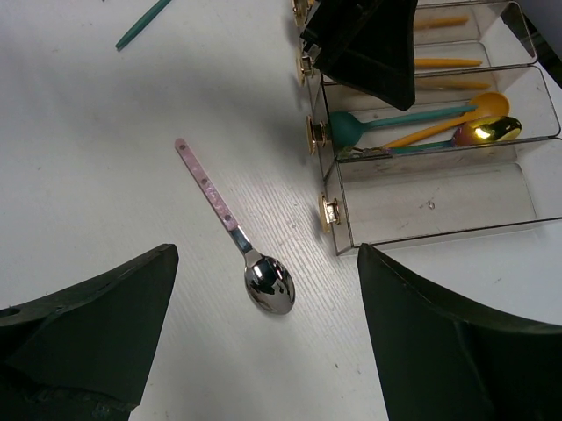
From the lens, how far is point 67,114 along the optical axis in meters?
0.375

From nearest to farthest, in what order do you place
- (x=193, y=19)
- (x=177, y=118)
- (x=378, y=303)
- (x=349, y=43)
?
1. (x=378, y=303)
2. (x=349, y=43)
3. (x=177, y=118)
4. (x=193, y=19)

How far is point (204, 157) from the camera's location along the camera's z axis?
369 mm

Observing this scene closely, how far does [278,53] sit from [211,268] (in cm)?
26.0

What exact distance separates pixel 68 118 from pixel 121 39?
112 millimetres

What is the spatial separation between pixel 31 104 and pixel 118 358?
0.397 m

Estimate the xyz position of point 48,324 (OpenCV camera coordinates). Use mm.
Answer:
(-47, 22, 68)

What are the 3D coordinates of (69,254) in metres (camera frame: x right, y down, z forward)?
(-0.211, 0.039, 0.340)

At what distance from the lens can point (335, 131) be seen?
1.200ft

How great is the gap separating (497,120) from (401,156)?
131mm

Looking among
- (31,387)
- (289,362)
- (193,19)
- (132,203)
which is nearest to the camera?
(31,387)

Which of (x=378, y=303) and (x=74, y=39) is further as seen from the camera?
(x=74, y=39)

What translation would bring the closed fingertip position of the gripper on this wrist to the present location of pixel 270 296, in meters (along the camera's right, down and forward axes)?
(-0.003, 0.057, 0.160)

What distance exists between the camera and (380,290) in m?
0.119

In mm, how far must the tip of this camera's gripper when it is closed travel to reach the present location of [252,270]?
179

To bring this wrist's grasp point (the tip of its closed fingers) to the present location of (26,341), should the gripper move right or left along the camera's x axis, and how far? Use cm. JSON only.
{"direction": "left", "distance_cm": 4.1}

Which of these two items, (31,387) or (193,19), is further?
(193,19)

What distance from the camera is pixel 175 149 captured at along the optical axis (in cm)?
37.0

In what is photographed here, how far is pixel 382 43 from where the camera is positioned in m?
0.221

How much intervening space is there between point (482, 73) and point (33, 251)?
484 mm

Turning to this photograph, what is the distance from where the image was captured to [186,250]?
345mm

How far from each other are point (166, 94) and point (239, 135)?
97mm

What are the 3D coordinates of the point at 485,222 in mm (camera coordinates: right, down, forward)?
(217, 7, 363)

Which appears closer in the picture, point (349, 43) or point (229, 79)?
point (349, 43)

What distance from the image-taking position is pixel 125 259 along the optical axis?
0.340 meters

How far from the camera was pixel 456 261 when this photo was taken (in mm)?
352

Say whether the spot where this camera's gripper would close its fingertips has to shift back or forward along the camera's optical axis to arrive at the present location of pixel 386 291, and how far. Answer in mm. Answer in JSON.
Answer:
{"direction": "back", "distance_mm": 37}
